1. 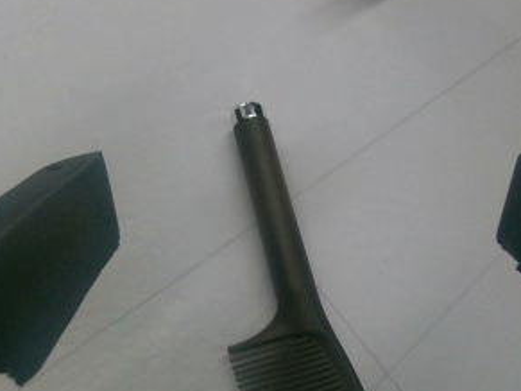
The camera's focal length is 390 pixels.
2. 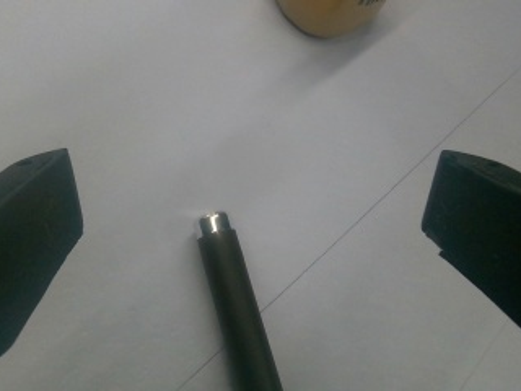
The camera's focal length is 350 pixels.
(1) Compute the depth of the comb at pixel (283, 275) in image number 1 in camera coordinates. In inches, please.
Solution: 7.1 inches
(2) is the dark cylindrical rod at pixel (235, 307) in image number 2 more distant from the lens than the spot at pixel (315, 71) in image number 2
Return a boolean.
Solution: false
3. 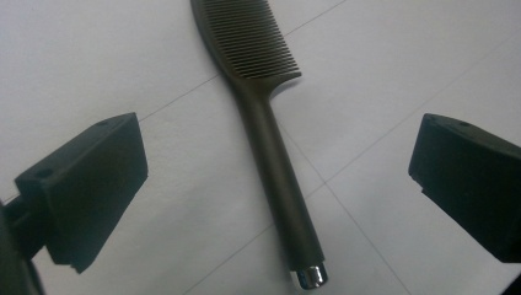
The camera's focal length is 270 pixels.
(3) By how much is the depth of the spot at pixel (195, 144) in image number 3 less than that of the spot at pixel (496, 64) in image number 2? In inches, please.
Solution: 5.0 inches
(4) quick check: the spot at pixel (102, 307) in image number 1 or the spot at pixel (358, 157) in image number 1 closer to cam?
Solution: the spot at pixel (102, 307) in image number 1
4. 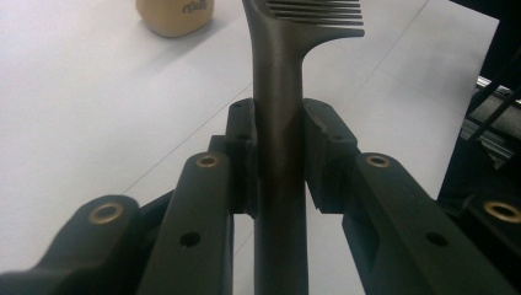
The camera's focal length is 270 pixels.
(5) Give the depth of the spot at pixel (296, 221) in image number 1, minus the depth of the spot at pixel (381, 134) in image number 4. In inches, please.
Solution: -2.8 inches
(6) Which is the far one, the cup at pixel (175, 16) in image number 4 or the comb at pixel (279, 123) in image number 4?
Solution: the cup
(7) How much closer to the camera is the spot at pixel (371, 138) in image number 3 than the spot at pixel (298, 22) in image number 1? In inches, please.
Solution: 3.4 inches
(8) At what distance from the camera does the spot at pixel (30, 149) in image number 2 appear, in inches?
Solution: 6.7 inches
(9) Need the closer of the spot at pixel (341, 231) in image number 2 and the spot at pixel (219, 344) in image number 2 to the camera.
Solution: the spot at pixel (219, 344) in image number 2
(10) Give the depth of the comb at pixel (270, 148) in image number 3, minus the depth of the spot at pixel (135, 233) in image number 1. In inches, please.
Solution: -1.4 inches
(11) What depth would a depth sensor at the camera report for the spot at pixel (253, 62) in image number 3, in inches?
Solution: 6.5 inches
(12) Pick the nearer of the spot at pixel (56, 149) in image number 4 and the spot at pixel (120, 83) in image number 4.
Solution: the spot at pixel (56, 149) in image number 4
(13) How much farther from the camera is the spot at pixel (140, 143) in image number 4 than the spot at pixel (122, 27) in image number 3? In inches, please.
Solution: 2.1 inches
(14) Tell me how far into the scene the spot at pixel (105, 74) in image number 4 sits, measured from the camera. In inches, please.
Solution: 10.1 inches
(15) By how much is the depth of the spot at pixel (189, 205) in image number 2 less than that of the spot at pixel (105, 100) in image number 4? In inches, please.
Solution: 2.3 inches
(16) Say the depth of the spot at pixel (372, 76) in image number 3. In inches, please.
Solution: 7.0 inches
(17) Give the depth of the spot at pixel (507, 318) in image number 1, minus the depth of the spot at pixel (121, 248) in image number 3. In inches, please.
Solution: 2.0 inches
